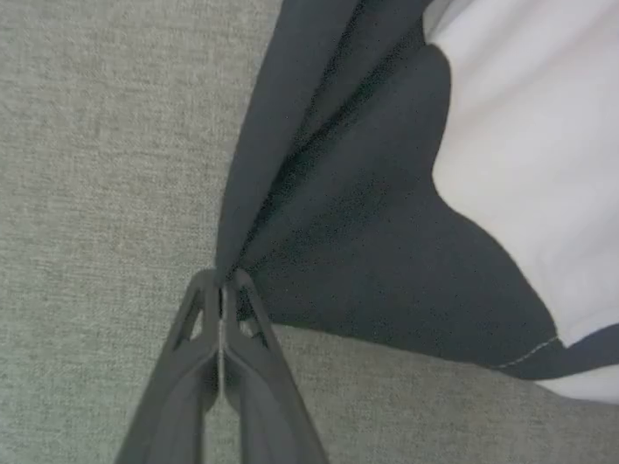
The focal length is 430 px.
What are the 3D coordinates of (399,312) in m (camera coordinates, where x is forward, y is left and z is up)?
(0.142, -0.027, -0.025)

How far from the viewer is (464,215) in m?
0.149

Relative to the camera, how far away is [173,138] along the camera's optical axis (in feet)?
0.417

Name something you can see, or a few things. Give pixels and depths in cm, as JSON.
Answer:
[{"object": "garment", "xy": [554, 178], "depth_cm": 14.8}]

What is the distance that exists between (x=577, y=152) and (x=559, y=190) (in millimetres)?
14

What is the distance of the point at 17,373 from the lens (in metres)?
0.114

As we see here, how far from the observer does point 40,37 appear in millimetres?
121

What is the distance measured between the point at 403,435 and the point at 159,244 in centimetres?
9.7

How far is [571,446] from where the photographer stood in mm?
158

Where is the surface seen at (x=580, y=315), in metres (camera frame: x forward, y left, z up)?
(0.152, -0.085, -0.027)

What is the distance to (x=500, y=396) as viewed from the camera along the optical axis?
0.154 metres

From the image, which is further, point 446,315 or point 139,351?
point 446,315

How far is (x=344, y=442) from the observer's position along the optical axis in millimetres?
139

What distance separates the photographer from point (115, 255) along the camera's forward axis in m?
0.120

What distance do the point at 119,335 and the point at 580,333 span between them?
0.473 ft

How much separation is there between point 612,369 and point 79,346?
167mm

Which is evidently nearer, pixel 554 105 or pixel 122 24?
pixel 122 24
